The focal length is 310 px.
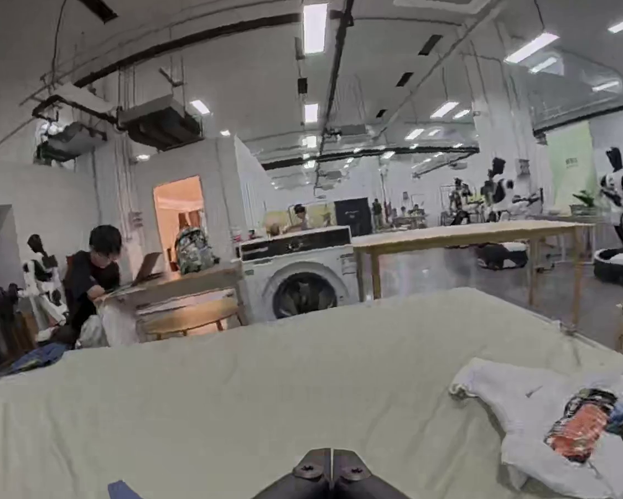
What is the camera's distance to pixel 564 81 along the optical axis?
5.810 meters

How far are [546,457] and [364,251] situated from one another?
4.782 feet

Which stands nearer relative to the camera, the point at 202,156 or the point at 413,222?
the point at 202,156

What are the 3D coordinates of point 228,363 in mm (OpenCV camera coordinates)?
(-221, 291, 769)

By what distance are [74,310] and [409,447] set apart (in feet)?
7.014

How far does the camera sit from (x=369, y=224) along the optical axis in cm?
836.6

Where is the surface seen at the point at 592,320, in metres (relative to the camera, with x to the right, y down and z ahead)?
(2.292, 0.453, 1.841)

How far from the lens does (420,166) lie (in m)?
8.196

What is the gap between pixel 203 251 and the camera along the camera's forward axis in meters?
1.865

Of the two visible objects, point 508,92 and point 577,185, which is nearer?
point 577,185

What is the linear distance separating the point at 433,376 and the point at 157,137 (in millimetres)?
6495

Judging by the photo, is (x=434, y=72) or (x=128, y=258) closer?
(x=128, y=258)

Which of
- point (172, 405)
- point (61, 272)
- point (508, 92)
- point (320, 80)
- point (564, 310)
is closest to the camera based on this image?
point (172, 405)

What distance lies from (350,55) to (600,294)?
754.3 centimetres

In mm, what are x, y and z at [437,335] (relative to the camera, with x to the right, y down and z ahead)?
(317, 207, 725)

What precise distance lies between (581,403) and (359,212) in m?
8.228

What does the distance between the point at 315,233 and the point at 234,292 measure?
28.53 inches

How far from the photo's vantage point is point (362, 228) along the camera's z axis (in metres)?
8.370

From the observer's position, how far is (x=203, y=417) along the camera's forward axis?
1.720ft

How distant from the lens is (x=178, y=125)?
5.477 metres

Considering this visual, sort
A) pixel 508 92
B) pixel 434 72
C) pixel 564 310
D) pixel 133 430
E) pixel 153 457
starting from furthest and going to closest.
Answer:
1. pixel 434 72
2. pixel 508 92
3. pixel 564 310
4. pixel 133 430
5. pixel 153 457

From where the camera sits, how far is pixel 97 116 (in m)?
4.659

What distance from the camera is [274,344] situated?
865mm
